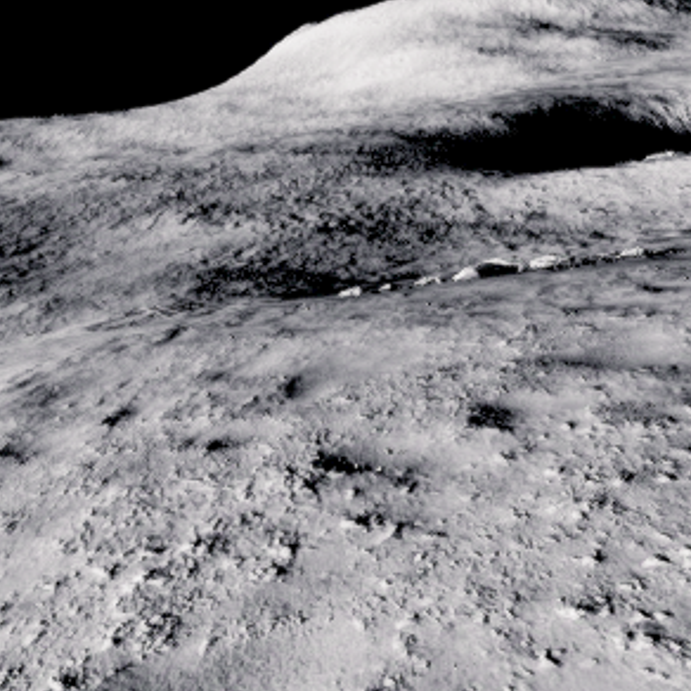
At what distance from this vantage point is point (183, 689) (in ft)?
9.32

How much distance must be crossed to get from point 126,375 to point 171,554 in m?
6.16

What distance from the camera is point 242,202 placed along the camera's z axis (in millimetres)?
69169

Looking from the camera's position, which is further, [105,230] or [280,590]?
[105,230]

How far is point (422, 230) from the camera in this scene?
159 ft

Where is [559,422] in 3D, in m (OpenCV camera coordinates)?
(1.28, 0.43, 4.60)

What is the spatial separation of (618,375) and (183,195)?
74.1 meters

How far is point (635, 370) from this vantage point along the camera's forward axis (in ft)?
17.3

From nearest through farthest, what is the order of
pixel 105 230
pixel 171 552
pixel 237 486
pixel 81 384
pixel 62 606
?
pixel 62 606, pixel 171 552, pixel 237 486, pixel 81 384, pixel 105 230

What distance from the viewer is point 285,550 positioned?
3717mm

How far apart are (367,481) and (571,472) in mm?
1107

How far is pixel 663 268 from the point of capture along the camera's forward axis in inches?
391

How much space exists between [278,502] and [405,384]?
215cm

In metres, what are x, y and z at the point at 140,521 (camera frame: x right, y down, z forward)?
(-1.20, 1.01, 4.59)

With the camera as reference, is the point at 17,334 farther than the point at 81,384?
Yes

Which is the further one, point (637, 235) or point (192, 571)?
point (637, 235)

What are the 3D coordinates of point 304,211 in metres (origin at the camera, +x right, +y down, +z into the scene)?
(-3.33, -10.98, 60.12)

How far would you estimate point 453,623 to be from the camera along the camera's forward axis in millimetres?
2834

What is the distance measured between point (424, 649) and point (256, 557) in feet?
4.00

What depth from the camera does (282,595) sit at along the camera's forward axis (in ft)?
10.9

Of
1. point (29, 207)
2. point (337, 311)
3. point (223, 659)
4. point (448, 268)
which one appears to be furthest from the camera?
point (29, 207)

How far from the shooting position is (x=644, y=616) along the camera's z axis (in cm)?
263

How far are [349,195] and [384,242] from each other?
66.9ft
